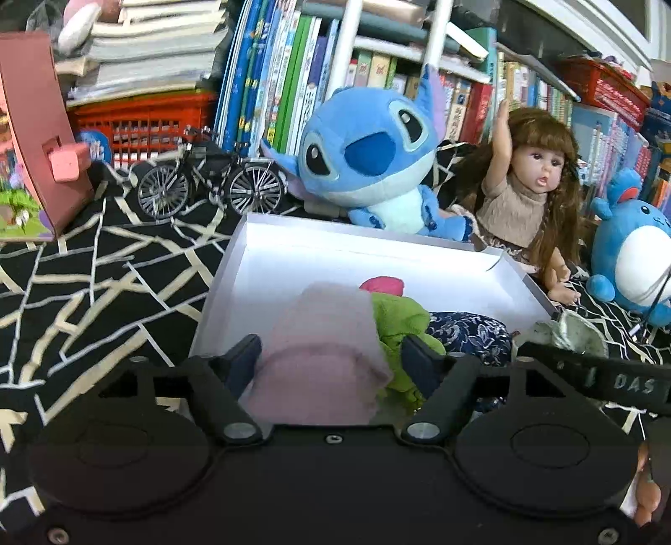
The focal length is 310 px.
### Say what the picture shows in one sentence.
The picture shows a black gripper in front of a white box of crumpled cloths, with plush toys, a doll, a model bicycle and books behind it.

### Report the point-to-point distance between the point at column 92, row 242 and the dark blue flowered cloth at column 466, row 330. (Unit: centimeters) Roughly is fine. Say it as you would aloud.
thirty-five centimetres

### Say the depth of the dark blue flowered cloth at column 466, row 330. (Unit: centimeters) Roughly is fine. Say it as you would aloud.
twenty centimetres

### In terms of distance from the camera, by what margin does the doll at column 524, row 196 exceed the green cloth at column 399, row 318 (centimeters)? Roughly is fine. Say it as you would aloud.
sixteen centimetres

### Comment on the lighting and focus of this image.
The scene is brightly lit and mostly clear, though fine details look a little soft.

### How far away from the viewer does the blue plush toy at column 369, row 164 sit (centimeters)? Roughly is fine. Say it as you would aloud.
twenty-seven centimetres

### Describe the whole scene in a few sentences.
A black gripper reaches toward an open white box holding crumpled cloths in pink, green and dark blue, set on a black cloth with a pale line pattern. Behind the box are a model bicycle, a blue plush toy with big ears, a long-haired doll and another blue plush toy. Shelves of books, stacked papers and red baskets fill the background.

